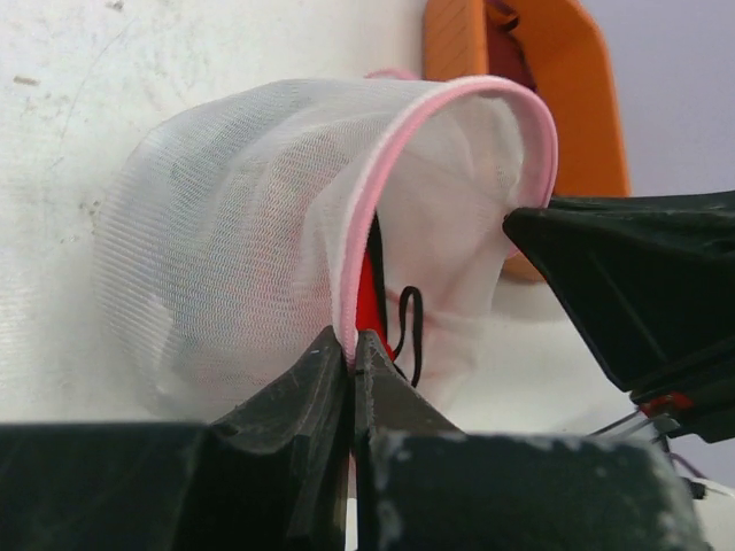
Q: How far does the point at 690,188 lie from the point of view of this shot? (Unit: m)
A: 0.699 m
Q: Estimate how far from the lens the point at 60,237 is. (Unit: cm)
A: 30.0 cm
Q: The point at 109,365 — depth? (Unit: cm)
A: 30.2 cm
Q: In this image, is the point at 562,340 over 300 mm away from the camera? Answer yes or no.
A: Yes
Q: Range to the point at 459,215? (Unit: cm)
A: 21.6 cm
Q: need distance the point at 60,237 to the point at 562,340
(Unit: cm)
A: 55.3 cm
